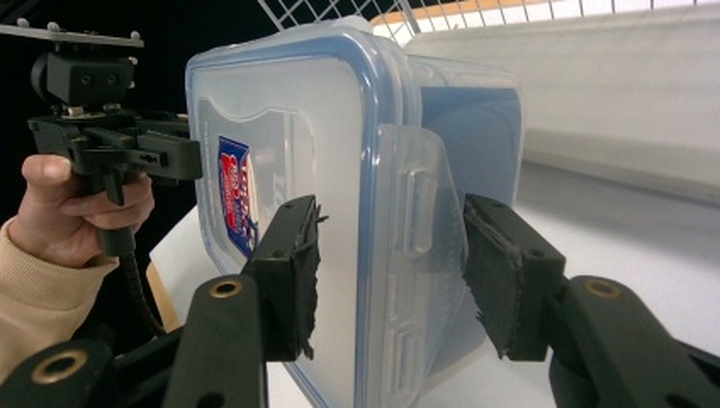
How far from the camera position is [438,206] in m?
0.09

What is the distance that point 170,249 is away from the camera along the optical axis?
0.53m

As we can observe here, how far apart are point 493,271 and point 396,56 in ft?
0.17

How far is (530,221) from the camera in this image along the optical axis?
249 mm

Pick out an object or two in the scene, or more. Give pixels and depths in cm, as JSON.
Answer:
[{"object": "latch", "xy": [415, 211], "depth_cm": 8.7}]

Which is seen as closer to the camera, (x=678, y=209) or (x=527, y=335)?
(x=527, y=335)

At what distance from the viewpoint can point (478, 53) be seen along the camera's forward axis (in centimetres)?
38.3

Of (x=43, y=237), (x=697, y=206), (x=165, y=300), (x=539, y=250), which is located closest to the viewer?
(x=539, y=250)

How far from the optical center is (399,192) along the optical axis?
0.09 m

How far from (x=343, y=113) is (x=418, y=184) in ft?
0.09

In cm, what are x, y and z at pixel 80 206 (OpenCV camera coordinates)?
(-20.0, 0.1, 26.4)

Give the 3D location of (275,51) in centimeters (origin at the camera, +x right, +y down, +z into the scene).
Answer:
(-2.8, -5.1, 12.3)

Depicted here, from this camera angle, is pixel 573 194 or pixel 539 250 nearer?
pixel 539 250

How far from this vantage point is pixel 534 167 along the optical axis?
10.74 inches

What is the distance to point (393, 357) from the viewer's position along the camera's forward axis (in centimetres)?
9.4

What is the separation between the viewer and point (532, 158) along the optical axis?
0.886 ft

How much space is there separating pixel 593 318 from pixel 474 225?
0.04 meters

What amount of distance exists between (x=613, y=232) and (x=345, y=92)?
20.2 cm
